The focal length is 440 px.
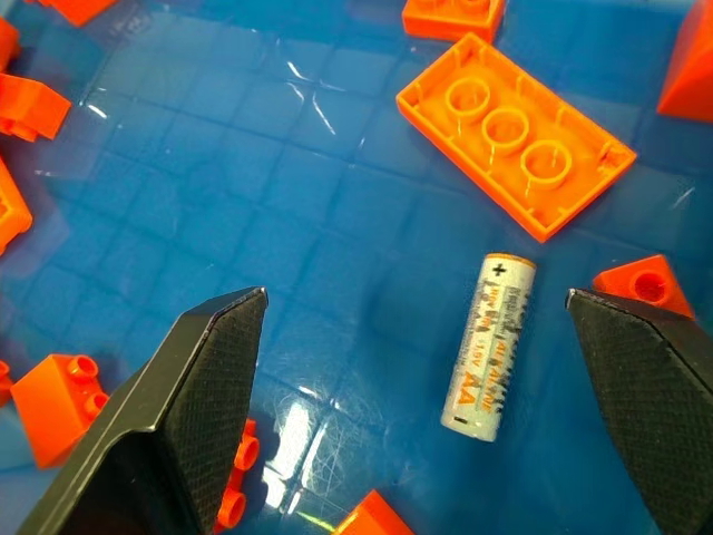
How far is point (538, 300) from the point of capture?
122mm

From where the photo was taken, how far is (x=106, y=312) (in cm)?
16.5

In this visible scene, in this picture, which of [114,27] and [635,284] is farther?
[114,27]

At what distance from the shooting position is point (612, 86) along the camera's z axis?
0.13 meters

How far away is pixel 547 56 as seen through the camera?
0.14m

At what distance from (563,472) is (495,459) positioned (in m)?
0.02

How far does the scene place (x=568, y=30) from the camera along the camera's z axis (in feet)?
0.46

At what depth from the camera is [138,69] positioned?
0.640 feet

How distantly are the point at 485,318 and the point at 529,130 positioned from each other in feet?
0.19

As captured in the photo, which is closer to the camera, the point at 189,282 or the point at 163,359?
the point at 163,359

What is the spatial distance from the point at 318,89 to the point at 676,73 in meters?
0.11

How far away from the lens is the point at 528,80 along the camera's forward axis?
0.419 ft

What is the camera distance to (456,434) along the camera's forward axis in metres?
0.12

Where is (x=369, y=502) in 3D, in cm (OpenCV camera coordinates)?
(0.5, 6.0, 11.2)

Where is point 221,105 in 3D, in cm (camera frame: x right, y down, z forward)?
(-5.3, -6.6, 17.7)

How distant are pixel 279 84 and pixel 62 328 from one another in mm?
126

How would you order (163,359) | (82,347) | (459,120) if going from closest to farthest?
1. (163,359)
2. (459,120)
3. (82,347)
